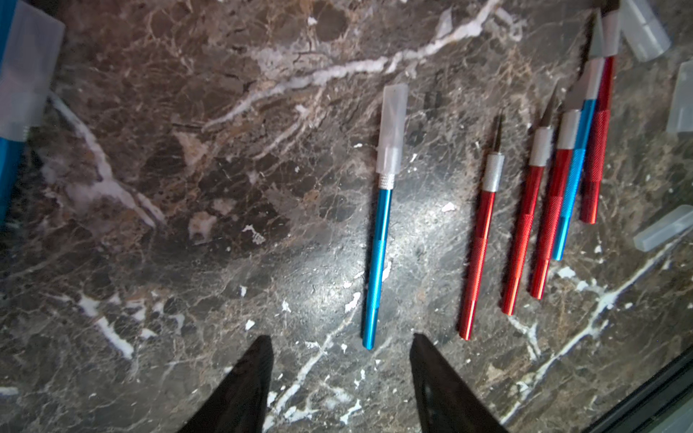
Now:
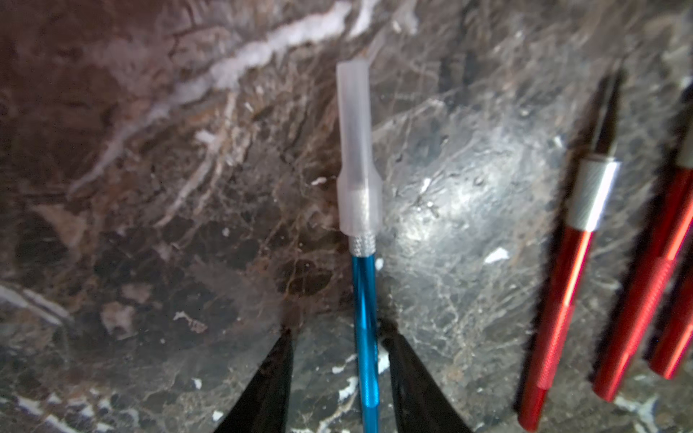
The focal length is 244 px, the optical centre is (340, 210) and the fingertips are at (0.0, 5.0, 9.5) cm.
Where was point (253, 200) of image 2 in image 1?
[319, 151]
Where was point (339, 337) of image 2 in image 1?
[352, 257]
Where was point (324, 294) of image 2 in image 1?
[348, 222]
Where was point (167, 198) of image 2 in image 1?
[266, 141]
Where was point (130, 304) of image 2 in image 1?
[214, 215]
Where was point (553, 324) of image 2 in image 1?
[478, 254]
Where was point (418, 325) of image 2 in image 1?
[402, 252]
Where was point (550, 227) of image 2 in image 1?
[475, 192]
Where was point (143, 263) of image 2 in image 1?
[236, 184]
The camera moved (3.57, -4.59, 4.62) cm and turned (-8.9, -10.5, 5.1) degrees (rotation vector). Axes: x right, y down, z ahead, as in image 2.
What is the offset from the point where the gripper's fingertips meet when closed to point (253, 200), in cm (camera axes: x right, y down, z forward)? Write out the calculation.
Match in image 1: (319, 151)
Lens distortion: small
Without the rotation = (319, 151) rotated by (8.9, 10.5, -5.1) degrees = (357, 109)
Shift in x = 357 - 253 = 104 px
Pixels from centre = 357 - 340 = 17 px
Depth = (focal length · move right - pixels from centre · move ahead) / shift = (244 · 3.57 - 17 · 4.62) / 104 = (871.08 - 78.54) / 104 = 792.54 / 104 = 7.6 cm
Right of the camera = (x - centre x) · depth / focal length = (253 - 340) · 7.6 / 244 = -2.7 cm
Down from the camera = (y - centre y) · depth / focal length = (200 - 210) · 7.6 / 244 = -0.3 cm
Offset = (right, down, depth) - fingertips = (-2.7, -0.3, 7.6) - (0.0, 5.0, 9.5) = (-2.7, -5.3, -1.9) cm
Between the fingers? no
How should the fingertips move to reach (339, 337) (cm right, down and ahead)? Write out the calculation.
Match in image 1: (352, 257)
Lens distortion: small
Without the rotation = (352, 257) rotated by (8.9, 10.5, -5.1) degrees = (400, 216)
Shift in y = 216 - 337 = -121 px
Pixels from centre = 216 - 210 = 6 px
Depth = (focal length · move down - pixels from centre · move ahead) / shift = (244 · (-4.59) - 6 · 4.62) / (-121) = (-1119.96 - 27.72) / (-121) = -1147.68 / (-121) = 9.5 cm
Right of the camera ≈ 0.0 cm
Down from the camera ≈ 4.7 cm
Offset = (right, down, depth) - fingertips = (0.0, 4.7, 9.5) - (0.0, 5.0, 9.5) = (0.0, -0.3, 0.0) cm
Between the fingers? yes
